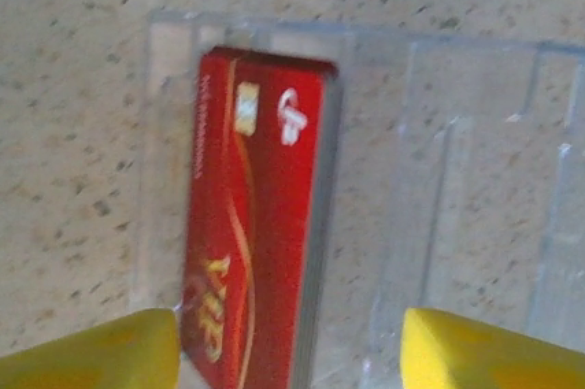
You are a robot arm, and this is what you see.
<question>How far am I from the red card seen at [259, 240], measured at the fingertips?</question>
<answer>2.8 centimetres</answer>
